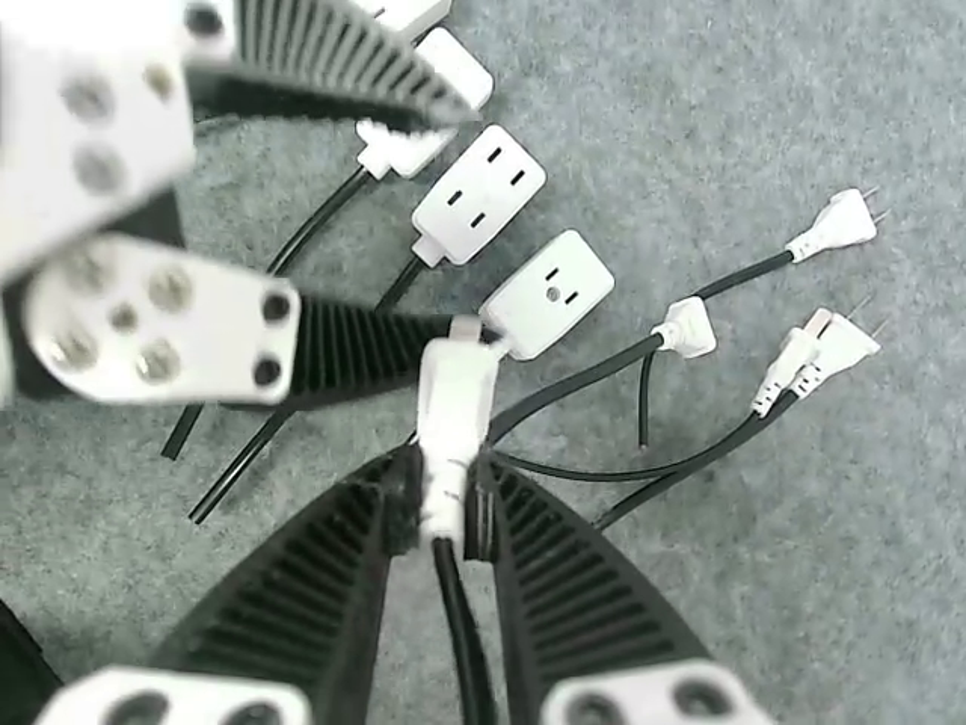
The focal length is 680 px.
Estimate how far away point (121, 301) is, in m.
0.091
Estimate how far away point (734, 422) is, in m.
0.293
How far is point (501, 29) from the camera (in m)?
0.278
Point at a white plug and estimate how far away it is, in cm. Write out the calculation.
Location: (562, 283)
Edges: (504, 335), (595, 254)
Span in the image = √((595 - 504)² + (335 - 254)²) = 122 px
Physical span ≈ 4.8 cm
Depth = focal length × physical span / span in the image = 680 × 4.8 / 122 = 26.8 cm
